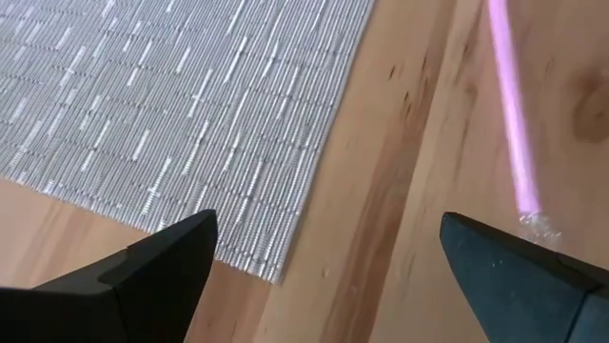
Looking through the camera, the surface at (441, 287) is about 12.3cm away.
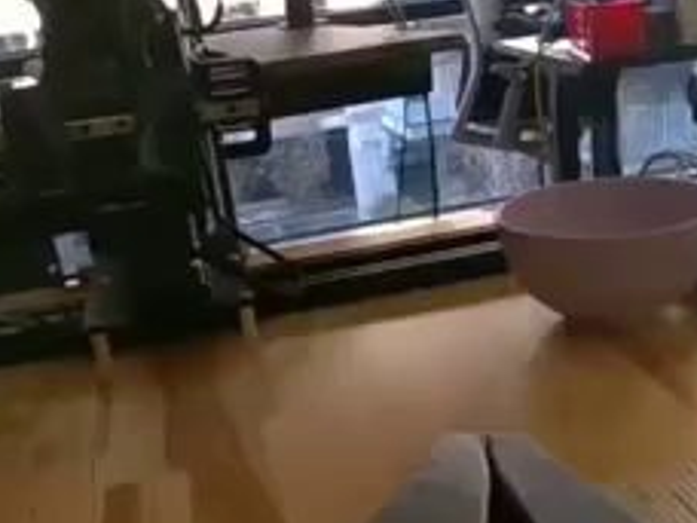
Looking through the camera, the surface at (209, 426) is about 59.2cm away.
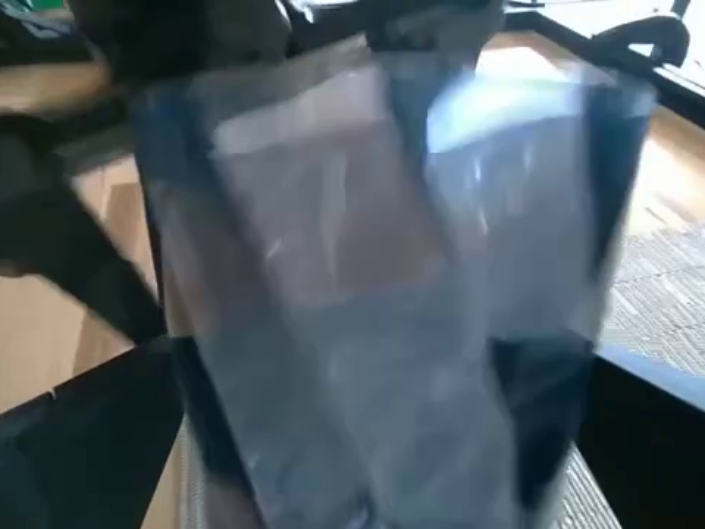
Looking through the camera, the surface at (159, 343) is about 9.3cm away.
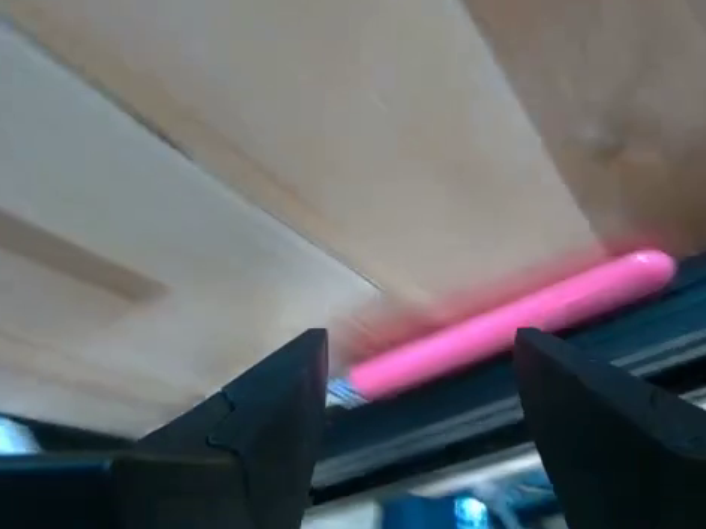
Looking through the camera, the surface at (48, 42) is about 7.7cm away.
